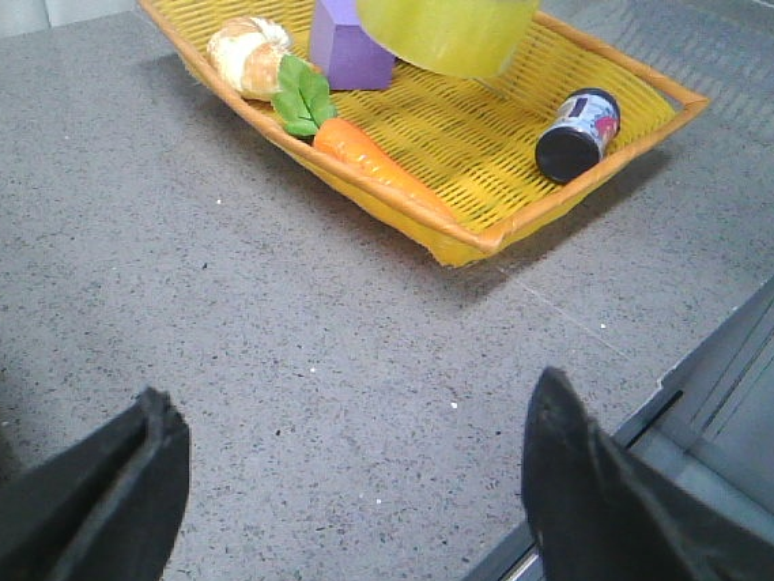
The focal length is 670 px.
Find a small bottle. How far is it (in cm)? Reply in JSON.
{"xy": [570, 146], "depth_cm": 48.5}
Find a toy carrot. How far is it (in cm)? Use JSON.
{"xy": [305, 105], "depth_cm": 49.9}
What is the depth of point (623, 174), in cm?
54.3
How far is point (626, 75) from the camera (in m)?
0.54
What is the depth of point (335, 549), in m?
0.30
